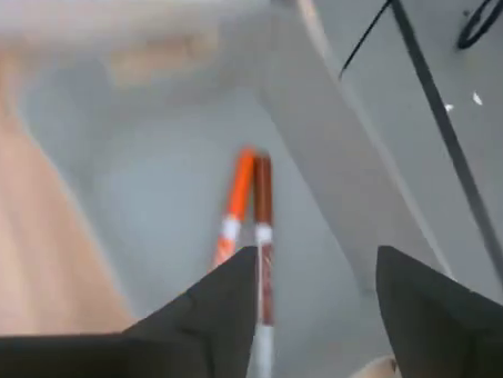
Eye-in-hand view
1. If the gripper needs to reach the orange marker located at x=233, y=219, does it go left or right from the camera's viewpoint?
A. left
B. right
A
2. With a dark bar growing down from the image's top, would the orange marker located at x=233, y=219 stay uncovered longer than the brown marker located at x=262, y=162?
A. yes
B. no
A
